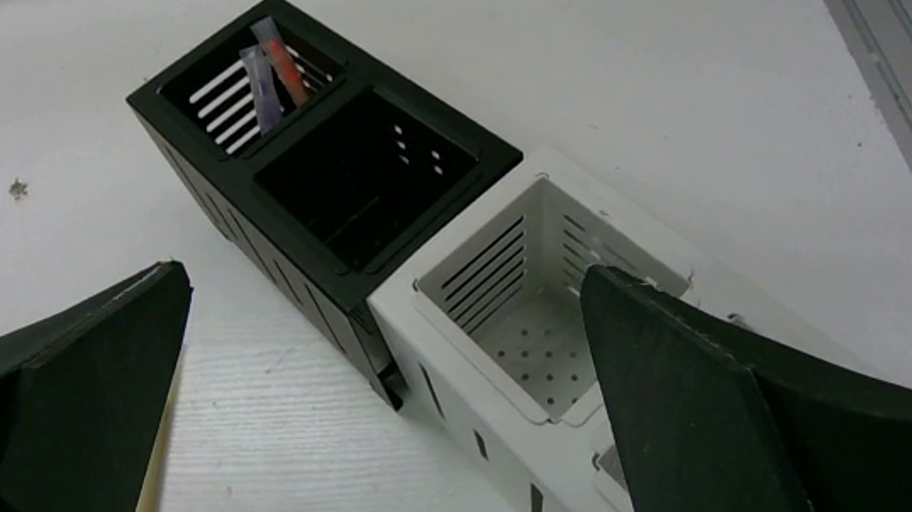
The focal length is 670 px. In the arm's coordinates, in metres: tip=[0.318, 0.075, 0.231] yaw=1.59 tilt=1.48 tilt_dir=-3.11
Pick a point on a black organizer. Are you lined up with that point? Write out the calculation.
Black organizer: pixel (226, 180)
Spot straight below the gripper: (464, 492)
Error right in the image ~ -0.095 m
Error up in the image ~ 0.115 m
Image right, in the arm's axes = (cos(yaw), sin(yaw)) = (cos(1.59), sin(1.59)) = (-0.019, 1.000)
Image up, in the arm's axes = (-sin(yaw), cos(yaw)) = (-1.000, -0.019)
Move = error right * image right + error up * image up = -0.095 * (-0.019, 1.000) + 0.115 * (-1.000, -0.019) = (-0.113, -0.097) m
New position = tip + move = (0.318, 0.075) + (-0.113, -0.097) = (0.205, -0.022) m
Length of the move = sqrt((-0.113)**2 + (-0.097)**2) = 0.149 m
Lined up (within 0.02 m)? 0.149 >= 0.02, so no
